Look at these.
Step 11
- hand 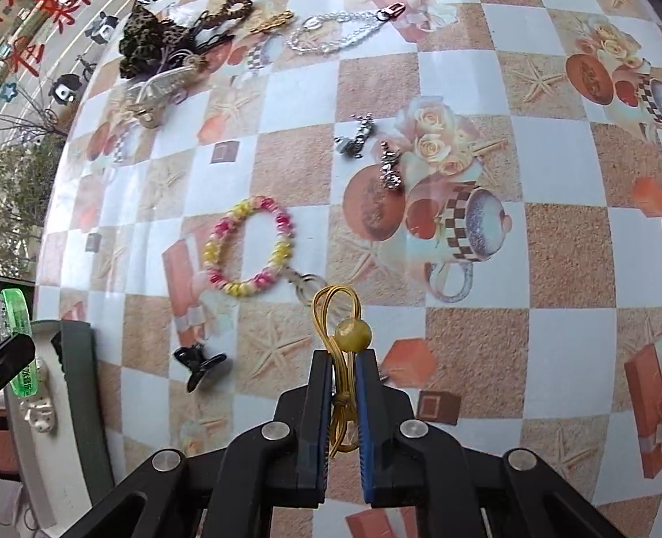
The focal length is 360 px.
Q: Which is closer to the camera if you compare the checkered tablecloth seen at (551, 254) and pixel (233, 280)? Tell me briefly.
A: Going with the checkered tablecloth seen at (551, 254).
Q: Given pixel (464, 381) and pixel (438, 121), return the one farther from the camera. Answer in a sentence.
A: That would be pixel (438, 121).
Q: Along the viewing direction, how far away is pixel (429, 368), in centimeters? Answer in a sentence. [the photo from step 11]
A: That's 19.9 cm.
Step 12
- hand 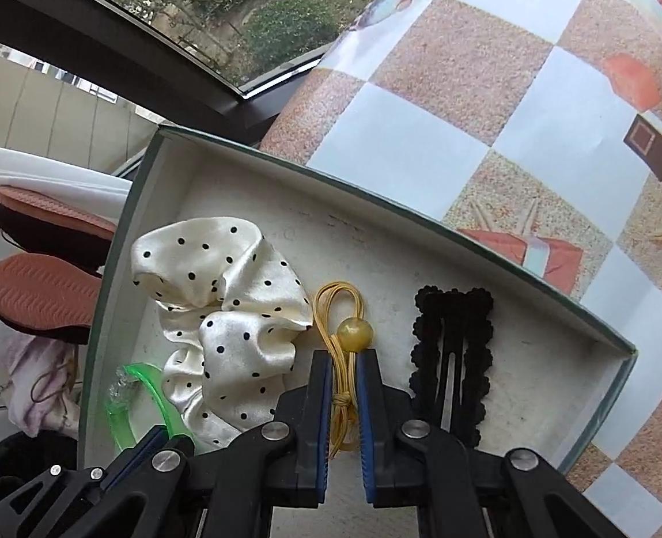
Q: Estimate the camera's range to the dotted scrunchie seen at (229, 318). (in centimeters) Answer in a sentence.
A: I'd say 11.4 cm.
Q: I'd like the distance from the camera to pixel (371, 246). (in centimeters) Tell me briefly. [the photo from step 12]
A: Maybe 13.6 cm.
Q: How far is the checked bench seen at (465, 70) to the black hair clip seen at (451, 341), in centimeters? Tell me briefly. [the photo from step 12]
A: Looks like 11.3 cm.
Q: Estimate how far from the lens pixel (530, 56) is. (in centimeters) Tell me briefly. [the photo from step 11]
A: Approximately 20.9 cm.
